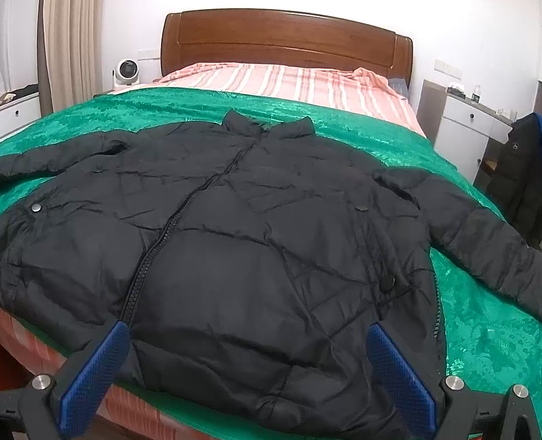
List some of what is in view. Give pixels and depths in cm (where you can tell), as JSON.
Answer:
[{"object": "small round white fan", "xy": [127, 70], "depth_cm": 194.3}, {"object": "black puffer jacket", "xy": [252, 246], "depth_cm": 21.7}, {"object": "wide bed", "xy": [514, 365]}]

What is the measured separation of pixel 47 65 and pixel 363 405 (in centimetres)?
270.1

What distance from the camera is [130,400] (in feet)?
0.550

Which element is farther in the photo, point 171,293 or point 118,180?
point 118,180

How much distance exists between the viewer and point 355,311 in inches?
8.02

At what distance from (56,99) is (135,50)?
83.8 cm

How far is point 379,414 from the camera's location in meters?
0.133

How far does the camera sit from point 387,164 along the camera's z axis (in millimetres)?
595

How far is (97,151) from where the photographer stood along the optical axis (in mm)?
434

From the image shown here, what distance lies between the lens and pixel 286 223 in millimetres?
249

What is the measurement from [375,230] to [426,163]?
486 mm

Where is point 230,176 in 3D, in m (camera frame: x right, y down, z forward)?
(-0.051, -0.056, 0.353)

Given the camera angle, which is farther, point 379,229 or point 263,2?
point 263,2

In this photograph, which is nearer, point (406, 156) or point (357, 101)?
point (406, 156)

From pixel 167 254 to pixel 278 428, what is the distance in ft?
0.518

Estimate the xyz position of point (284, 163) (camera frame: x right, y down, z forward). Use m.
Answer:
(0.022, -0.091, 0.447)

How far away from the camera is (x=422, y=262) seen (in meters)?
0.216

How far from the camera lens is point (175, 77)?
1799 millimetres
